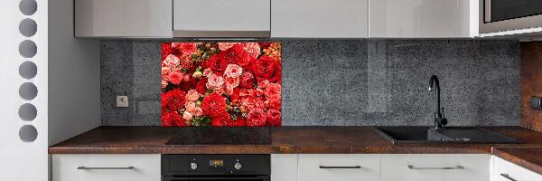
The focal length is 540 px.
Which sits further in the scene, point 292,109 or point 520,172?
point 292,109

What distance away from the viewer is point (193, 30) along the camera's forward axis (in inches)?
104

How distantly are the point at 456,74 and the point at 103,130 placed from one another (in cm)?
198

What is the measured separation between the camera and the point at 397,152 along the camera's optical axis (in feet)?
7.65

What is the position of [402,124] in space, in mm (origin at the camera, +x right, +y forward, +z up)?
(748, 3059, -193)

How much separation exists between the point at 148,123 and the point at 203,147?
832mm

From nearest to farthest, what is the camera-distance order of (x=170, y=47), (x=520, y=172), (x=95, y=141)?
(x=520, y=172) < (x=95, y=141) < (x=170, y=47)

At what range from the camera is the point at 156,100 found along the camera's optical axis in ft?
10.0

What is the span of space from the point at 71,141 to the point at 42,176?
0.70ft

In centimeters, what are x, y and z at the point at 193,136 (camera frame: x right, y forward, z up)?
(-38, 265, -23)

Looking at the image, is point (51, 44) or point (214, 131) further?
point (214, 131)

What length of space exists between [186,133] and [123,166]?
45cm

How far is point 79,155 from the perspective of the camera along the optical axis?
2354mm

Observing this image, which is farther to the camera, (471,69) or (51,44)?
(471,69)

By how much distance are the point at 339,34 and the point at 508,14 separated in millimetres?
764

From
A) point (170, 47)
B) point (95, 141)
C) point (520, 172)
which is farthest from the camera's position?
point (170, 47)

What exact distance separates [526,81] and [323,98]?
112 cm

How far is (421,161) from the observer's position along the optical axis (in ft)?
7.73

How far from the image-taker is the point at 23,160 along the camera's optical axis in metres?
2.37

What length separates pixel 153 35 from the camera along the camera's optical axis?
2.64 meters

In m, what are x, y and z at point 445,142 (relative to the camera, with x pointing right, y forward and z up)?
(0.77, 2.38, -0.23)

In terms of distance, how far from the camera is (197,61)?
3008 mm

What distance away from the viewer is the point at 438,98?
2.80 metres
